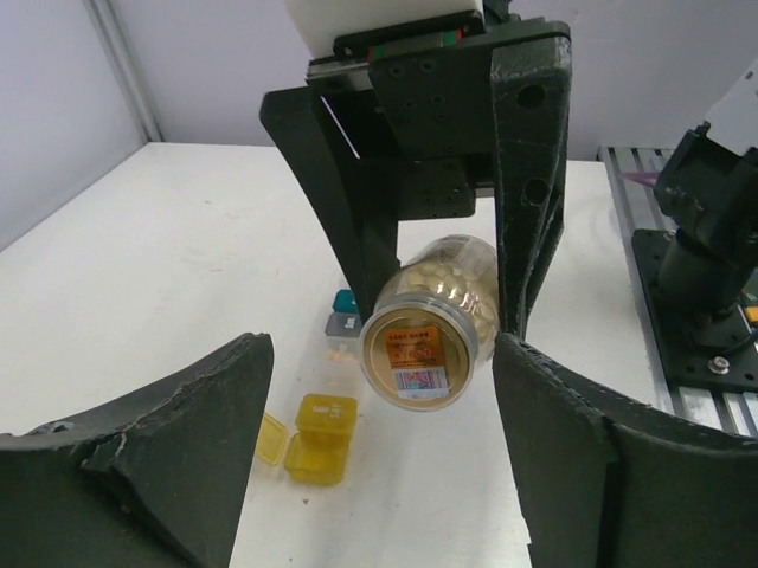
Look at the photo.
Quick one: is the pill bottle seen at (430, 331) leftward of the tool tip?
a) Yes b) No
b)
